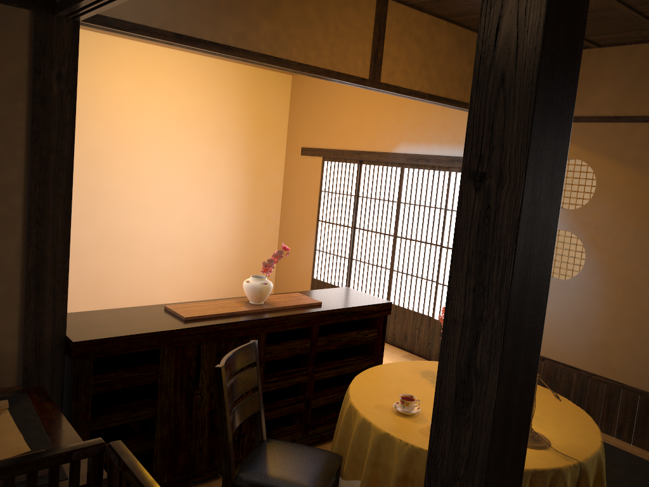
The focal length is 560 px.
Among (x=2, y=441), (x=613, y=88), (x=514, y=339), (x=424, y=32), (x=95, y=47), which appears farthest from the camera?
(x=95, y=47)

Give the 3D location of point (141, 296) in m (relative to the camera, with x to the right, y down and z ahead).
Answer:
(-2.18, 0.82, 6.67)

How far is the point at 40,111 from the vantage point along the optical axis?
2490 millimetres

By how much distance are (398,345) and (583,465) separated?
3.71 metres

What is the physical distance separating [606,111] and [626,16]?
0.94 m

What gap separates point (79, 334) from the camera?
8.99 ft

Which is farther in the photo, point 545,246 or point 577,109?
point 577,109

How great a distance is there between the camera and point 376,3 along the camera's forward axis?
3.68m

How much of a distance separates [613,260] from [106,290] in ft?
17.0

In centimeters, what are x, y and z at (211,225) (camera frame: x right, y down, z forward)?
(-144, -2, 714)

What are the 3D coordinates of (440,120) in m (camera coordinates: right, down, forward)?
(1.18, -1.09, 5.70)

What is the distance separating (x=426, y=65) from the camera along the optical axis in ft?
13.4

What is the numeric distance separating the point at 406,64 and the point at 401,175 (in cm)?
231

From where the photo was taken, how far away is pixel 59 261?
8.64 ft

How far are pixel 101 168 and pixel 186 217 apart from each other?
1171 mm

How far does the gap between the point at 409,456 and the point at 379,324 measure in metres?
1.53

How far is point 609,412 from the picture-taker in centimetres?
443

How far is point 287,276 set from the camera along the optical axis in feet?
25.2

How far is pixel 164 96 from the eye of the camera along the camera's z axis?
6499 mm

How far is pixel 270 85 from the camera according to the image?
7407mm

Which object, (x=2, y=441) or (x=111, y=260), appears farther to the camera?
(x=111, y=260)

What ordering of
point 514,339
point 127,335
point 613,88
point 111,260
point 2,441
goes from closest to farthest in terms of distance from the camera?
point 514,339
point 2,441
point 127,335
point 613,88
point 111,260

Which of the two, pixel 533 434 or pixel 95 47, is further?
pixel 95 47
